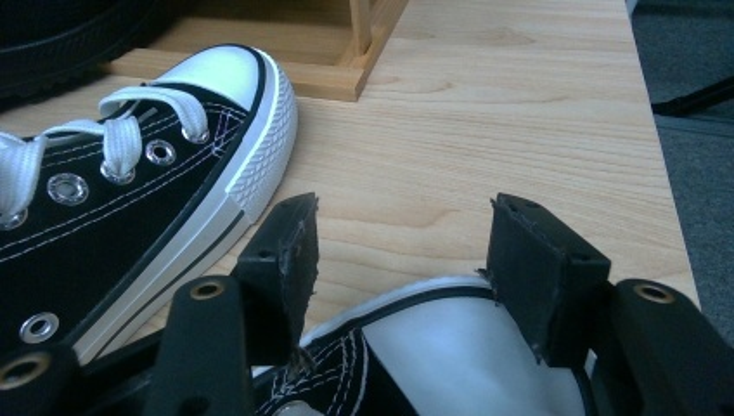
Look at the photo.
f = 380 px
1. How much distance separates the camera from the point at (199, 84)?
16 cm.
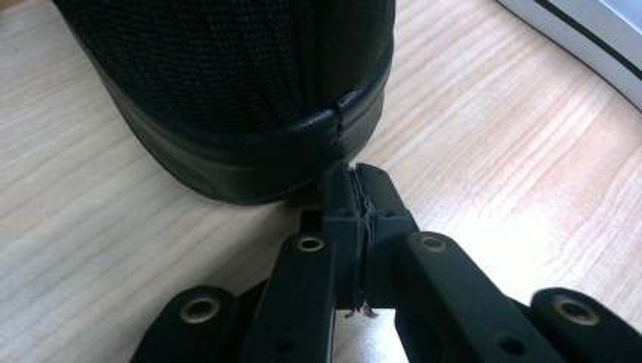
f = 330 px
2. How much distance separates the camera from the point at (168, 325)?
5 cm.
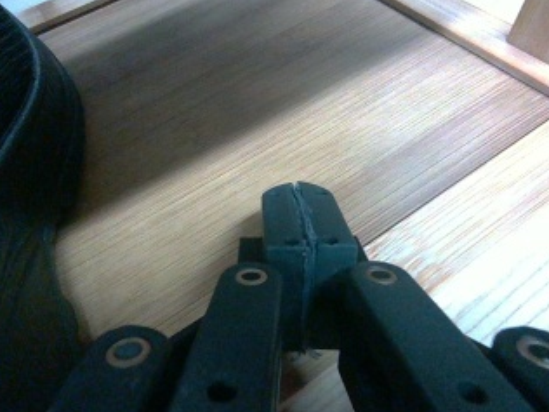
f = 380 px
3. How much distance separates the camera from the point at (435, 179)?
12 cm.
